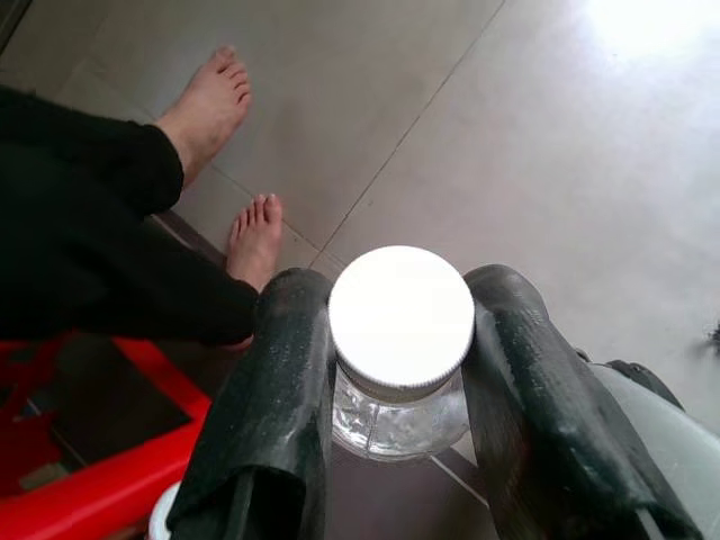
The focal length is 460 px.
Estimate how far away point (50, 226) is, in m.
0.26
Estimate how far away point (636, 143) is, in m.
0.59
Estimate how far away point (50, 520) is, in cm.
36.1
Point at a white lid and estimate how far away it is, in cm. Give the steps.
Location: (401, 308)
Edge pixels: (330, 318), (474, 318)
Apparent size = 474 - 330 = 144 px
Physical size ≈ 2.6 cm
Distance from the camera = focal length * physical size / apparent size = 460 * 2.6 / 144 = 8.3 cm
